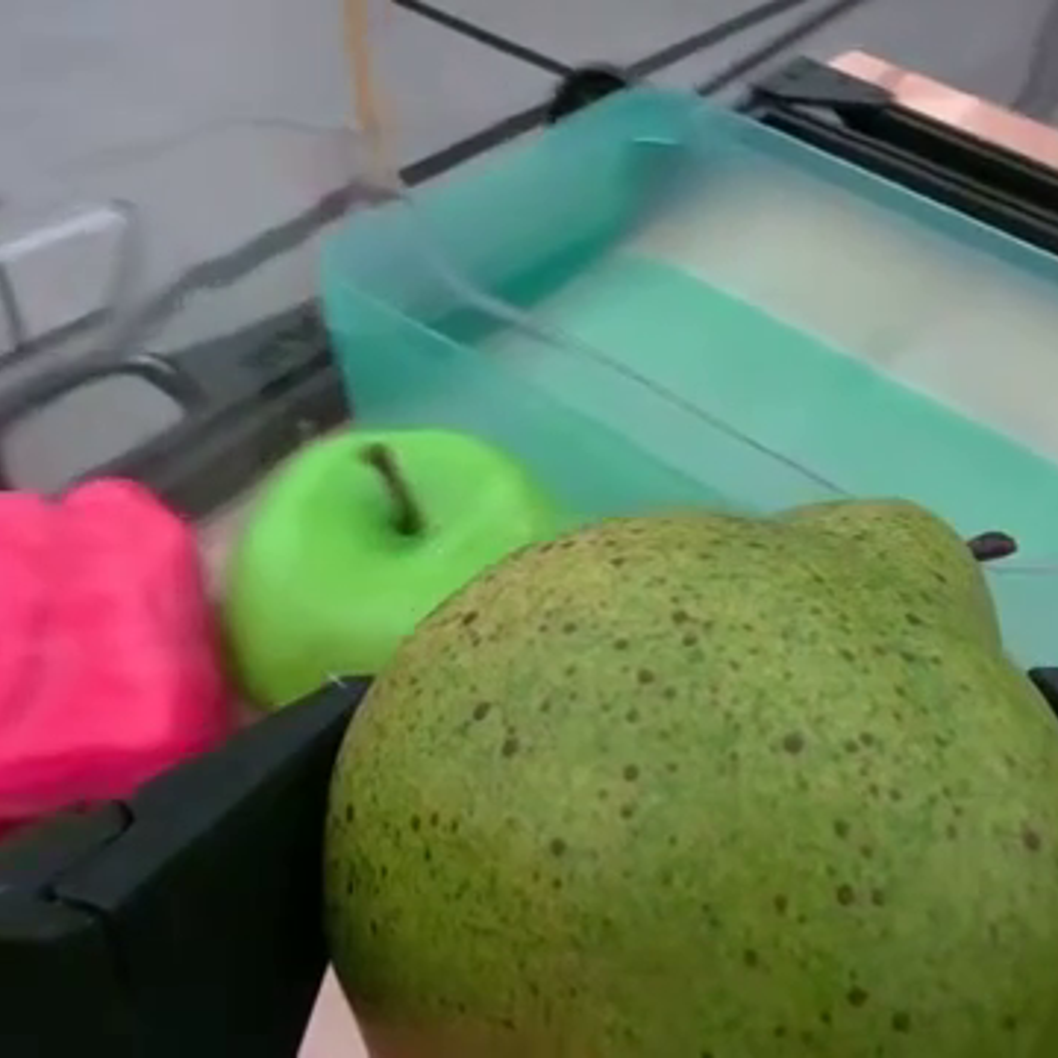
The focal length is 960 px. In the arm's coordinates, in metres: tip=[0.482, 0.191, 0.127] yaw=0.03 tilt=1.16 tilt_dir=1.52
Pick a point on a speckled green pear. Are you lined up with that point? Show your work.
Speckled green pear: pixel (739, 792)
Spot straight below the gripper: (698, 705)
Offset right in the image: about -0.006 m, after correcting for the viewing angle (in raw pixels, the point is right of the landing spot)
Offset up in the image: about -0.029 m
Image right, in the arm's axes = (cos(yaw), sin(yaw)) = (cos(0.03), sin(0.03)) = (1.000, 0.030)
Image up, in the arm's axes = (-sin(yaw), cos(yaw)) = (-0.030, 1.000)
Move = offset right * image right + offset up * image up = -0.006 * (1.000, 0.030) + (-0.029) * (-0.030, 1.000) = (-0.005, -0.029) m
Target = tip + move = (0.482, 0.191) + (-0.005, -0.029) = (0.477, 0.162) m
Distance to move = sqrt((-0.005)^2 + (-0.029)^2) = 0.029 m
Lined up (within 0.02 m)? 0.029 >= 0.02, so no
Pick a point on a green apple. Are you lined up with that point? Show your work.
Green apple: pixel (368, 559)
Spot straight below the gripper: (698, 705)
Offset right in the image: about -0.048 m
Offset up in the image: about 0.060 m
Image right, in the arm's axes = (cos(yaw), sin(yaw)) = (cos(0.03), sin(0.03)) = (1.000, 0.030)
Image up, in the arm's axes = (-sin(yaw), cos(yaw)) = (-0.030, 1.000)
Move = offset right * image right + offset up * image up = -0.048 * (1.000, 0.030) + 0.060 * (-0.030, 1.000) = (-0.050, 0.059) m
Target = tip + move = (0.482, 0.191) + (-0.050, 0.059) = (0.432, 0.250) m
Distance to move = sqrt((-0.050)^2 + 0.059^2) = 0.077 m
Lined up (within 0.02 m)? 0.077 >= 0.02, so no
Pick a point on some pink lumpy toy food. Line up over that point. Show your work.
Pink lumpy toy food: pixel (16, 653)
Spot straight below the gripper: (698, 705)
Offset right in the image: about -0.104 m
Offset up in the image: about 0.037 m
Image right, in the arm's axes = (cos(yaw), sin(yaw)) = (cos(0.03), sin(0.03)) = (1.000, 0.030)
Image up, in the arm's axes = (-sin(yaw), cos(yaw)) = (-0.030, 1.000)
Move = offset right * image right + offset up * image up = -0.104 * (1.000, 0.030) + 0.037 * (-0.030, 1.000) = (-0.105, 0.034) m
Target = tip + move = (0.482, 0.191) + (-0.105, 0.034) = (0.377, 0.225) m
Distance to move = sqrt((-0.105)^2 + 0.034^2) = 0.110 m
Already lined up (within 0.02 m)? 0.110 >= 0.02, so no
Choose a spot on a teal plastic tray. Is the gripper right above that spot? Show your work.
Teal plastic tray: pixel (839, 324)
Spot straight below the gripper: (698, 705)
Offset right in the image: about 0.091 m
Offset up in the image: about 0.247 m
Image right, in the arm's axes = (cos(yaw), sin(yaw)) = (cos(0.03), sin(0.03)) = (1.000, 0.030)
Image up, in the arm's axes = (-sin(yaw), cos(yaw)) = (-0.030, 1.000)
Move = offset right * image right + offset up * image up = 0.091 * (1.000, 0.030) + 0.247 * (-0.030, 1.000) = (0.084, 0.250) m
Target = tip + move = (0.482, 0.191) + (0.084, 0.250) = (0.566, 0.441) m
Distance to move = sqrt(0.084^2 + 0.250^2) = 0.264 m
Lined up (within 0.02 m)? 0.264 >= 0.02, so no
